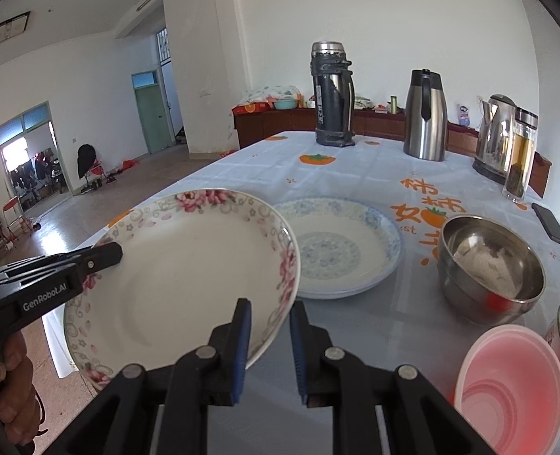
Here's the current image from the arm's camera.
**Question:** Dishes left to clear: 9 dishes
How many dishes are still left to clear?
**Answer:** There are 9 dishes left to clear.

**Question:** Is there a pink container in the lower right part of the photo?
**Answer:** Yes, there is.

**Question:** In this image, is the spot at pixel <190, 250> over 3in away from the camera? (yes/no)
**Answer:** Yes.

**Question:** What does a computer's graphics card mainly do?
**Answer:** It mainly processes and produces the images shown on a display.

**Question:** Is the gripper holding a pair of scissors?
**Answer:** No, it is not holding any scissors.

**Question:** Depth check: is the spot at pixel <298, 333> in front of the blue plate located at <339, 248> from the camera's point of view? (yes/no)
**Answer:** Yes.

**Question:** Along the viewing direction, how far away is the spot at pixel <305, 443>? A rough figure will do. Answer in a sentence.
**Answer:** From the lens, the spot at pixel <305, 443> is about 4in away.

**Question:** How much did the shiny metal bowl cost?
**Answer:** I can't tell from the photo.

